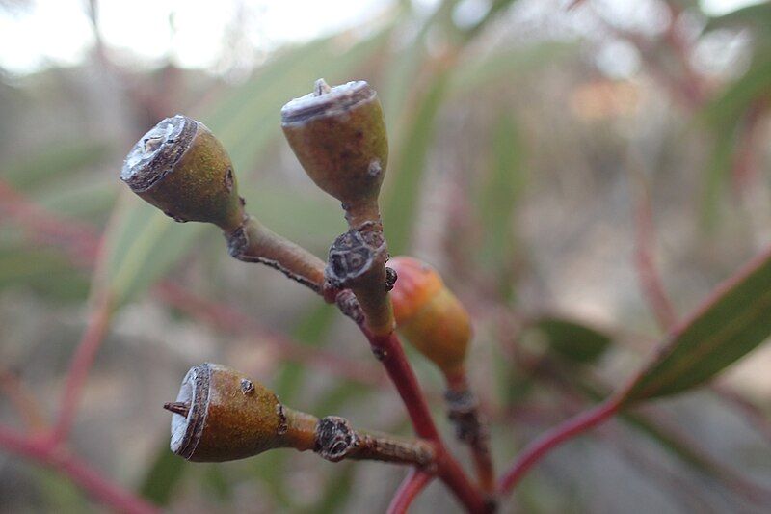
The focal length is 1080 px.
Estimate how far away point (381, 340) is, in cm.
10.0
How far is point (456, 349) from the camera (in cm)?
11.2
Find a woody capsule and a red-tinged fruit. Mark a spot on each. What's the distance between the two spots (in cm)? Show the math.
Woody capsule: at (268, 424), depth ≈ 9.6 cm
Red-tinged fruit: at (430, 314), depth ≈ 10.9 cm
Gap in the image plane ≈ 1.7 cm
Depth gap = 10.9 − 9.6 = 1.3 cm
Distance = √(gap in the image plane² + depth gap²) = √(1.7² + 1.3²) = 2.1 cm
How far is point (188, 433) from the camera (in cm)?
9.3
